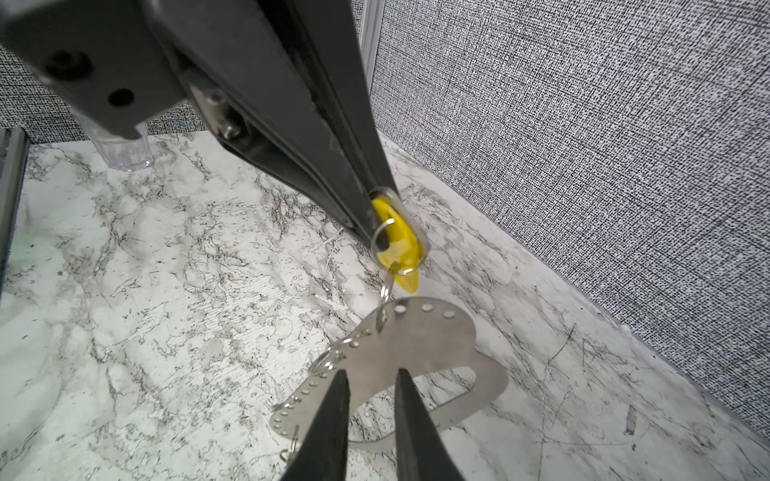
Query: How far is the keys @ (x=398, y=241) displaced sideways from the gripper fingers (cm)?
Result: right by 1 cm
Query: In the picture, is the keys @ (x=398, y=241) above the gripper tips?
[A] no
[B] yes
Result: [B] yes
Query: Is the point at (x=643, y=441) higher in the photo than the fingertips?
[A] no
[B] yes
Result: [A] no
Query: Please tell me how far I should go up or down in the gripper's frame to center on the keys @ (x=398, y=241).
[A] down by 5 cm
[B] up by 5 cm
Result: [B] up by 5 cm
